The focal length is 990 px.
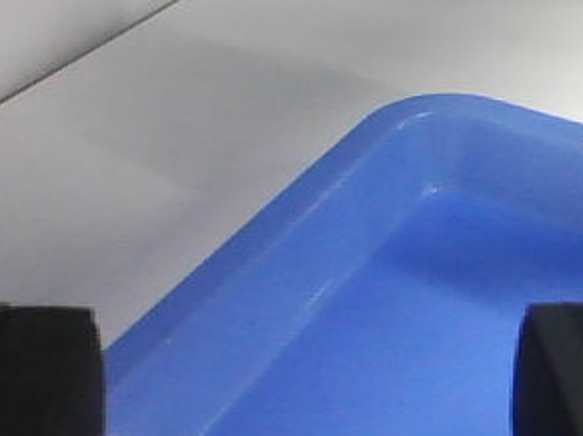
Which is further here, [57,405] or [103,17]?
[103,17]

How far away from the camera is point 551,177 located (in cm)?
34.9

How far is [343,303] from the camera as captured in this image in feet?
1.115

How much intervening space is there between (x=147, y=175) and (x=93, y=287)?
0.069 meters

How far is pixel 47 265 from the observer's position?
378 millimetres

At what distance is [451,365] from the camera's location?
0.315 metres

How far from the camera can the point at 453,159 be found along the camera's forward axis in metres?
0.368

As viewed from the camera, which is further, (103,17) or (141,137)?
(103,17)

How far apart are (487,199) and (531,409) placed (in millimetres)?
262

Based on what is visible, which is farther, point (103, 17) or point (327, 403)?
point (103, 17)

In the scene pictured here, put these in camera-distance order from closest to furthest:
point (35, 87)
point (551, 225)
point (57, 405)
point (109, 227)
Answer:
point (57, 405), point (551, 225), point (109, 227), point (35, 87)

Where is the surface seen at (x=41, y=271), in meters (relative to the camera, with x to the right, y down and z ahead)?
(-0.093, 0.019, 0.377)

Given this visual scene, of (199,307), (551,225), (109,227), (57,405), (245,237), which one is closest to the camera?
(57,405)

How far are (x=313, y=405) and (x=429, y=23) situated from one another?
0.260 metres

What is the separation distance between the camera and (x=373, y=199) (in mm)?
356

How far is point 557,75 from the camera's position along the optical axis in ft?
1.489

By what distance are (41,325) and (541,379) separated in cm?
5.3

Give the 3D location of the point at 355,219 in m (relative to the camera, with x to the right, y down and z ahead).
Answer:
(0.023, 0.000, 0.350)

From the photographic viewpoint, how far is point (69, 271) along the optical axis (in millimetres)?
375

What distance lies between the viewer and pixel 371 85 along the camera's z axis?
0.462 m

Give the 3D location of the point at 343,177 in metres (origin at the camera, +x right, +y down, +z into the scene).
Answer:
(0.018, -0.014, 0.347)

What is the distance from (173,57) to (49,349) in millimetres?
413

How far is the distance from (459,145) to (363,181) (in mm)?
41
